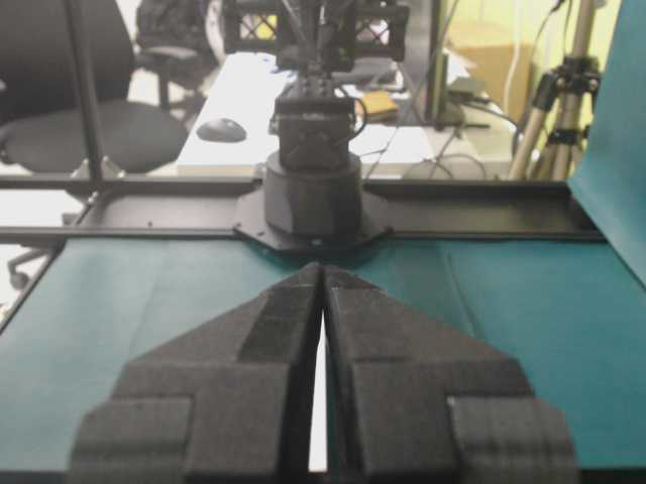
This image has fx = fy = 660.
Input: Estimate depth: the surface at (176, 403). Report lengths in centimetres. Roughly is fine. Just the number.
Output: 8
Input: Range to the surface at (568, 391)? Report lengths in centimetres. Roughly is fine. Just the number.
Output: 52
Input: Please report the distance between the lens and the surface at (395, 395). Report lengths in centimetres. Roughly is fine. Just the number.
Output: 8
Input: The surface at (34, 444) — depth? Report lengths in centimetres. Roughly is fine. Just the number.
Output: 48
